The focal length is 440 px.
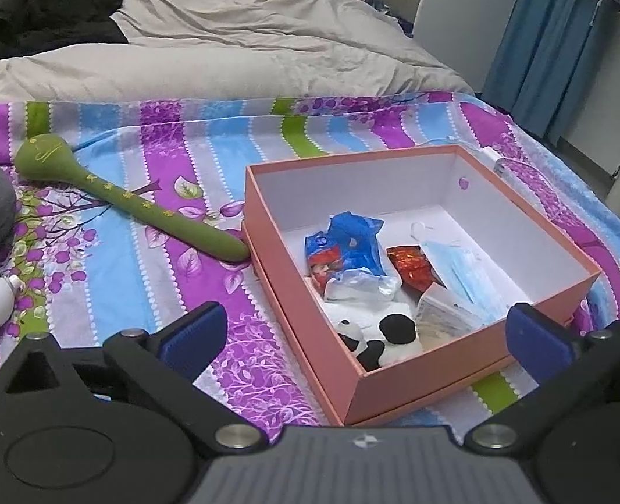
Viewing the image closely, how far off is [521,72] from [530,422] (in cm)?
271.3

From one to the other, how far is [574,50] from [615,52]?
0.821ft

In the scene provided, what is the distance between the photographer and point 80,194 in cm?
59.0

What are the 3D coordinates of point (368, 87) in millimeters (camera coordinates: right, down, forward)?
(127, -368, 923)

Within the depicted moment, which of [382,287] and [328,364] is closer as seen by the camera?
[328,364]

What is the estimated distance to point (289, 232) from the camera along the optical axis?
615mm

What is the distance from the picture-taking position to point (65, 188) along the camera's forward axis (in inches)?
23.42

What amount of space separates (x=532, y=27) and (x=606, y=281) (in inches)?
85.17

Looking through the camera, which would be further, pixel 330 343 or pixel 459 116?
pixel 459 116

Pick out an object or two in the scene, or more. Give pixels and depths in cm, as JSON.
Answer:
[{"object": "striped bedspread", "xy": [96, 259], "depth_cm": 52.3}, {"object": "panda plush", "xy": [399, 327], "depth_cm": 41.7}, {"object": "pink box", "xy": [555, 300], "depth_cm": 41.5}]

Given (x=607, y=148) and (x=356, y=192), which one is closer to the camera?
(x=356, y=192)

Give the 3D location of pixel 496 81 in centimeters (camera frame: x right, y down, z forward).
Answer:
(114.5, -104.6, 237.1)

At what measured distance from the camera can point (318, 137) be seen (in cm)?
80.7

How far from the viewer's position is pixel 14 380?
0.247 feet

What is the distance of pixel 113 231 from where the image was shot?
56.4 cm

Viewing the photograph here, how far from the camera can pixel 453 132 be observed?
2.919ft

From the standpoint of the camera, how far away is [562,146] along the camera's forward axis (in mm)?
2233

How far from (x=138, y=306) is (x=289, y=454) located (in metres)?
0.47
